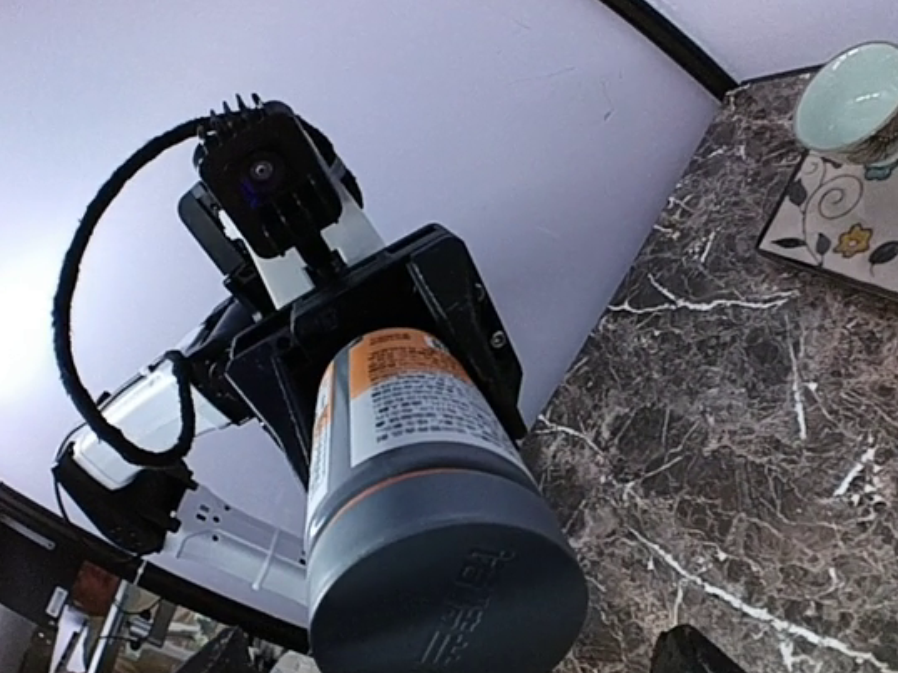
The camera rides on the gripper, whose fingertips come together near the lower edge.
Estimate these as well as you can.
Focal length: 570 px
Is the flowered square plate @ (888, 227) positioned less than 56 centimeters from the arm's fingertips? Yep
